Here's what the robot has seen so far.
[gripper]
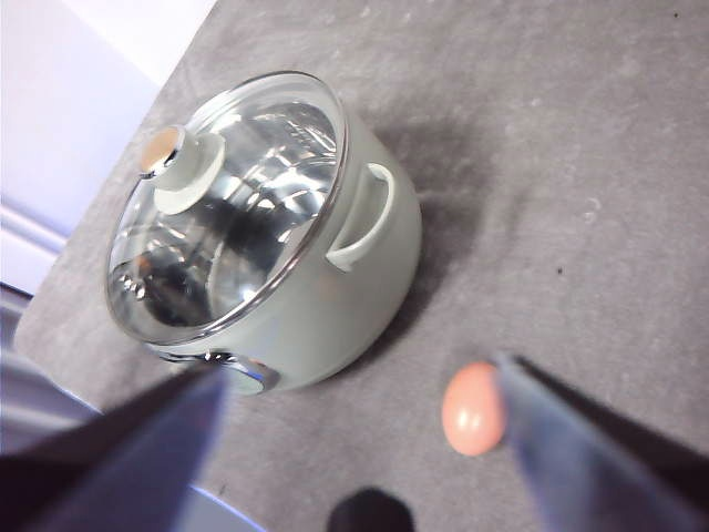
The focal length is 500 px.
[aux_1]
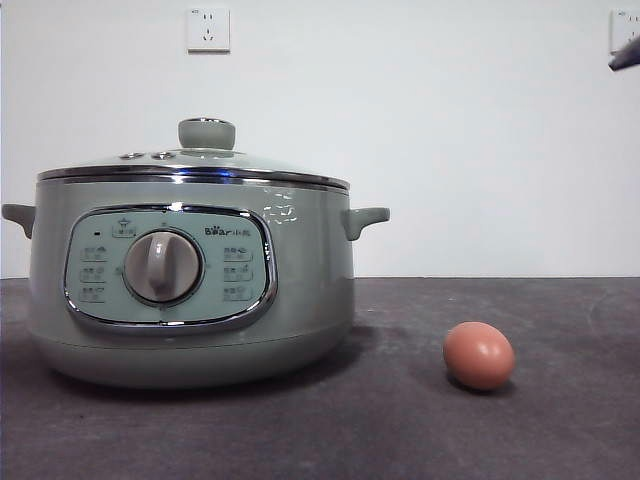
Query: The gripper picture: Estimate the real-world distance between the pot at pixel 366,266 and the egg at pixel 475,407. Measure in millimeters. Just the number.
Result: 116
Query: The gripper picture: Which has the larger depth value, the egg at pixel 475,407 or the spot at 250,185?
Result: spot at 250,185
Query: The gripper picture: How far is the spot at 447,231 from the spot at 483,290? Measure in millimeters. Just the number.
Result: 69
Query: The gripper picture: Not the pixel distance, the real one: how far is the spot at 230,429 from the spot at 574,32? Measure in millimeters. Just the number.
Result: 474
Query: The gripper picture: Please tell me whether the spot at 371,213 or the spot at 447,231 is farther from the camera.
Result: spot at 447,231
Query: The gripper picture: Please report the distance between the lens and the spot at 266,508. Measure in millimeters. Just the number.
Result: 402
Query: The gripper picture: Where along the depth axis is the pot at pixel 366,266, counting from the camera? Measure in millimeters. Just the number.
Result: 344
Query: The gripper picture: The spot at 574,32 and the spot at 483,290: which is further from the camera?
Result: spot at 574,32
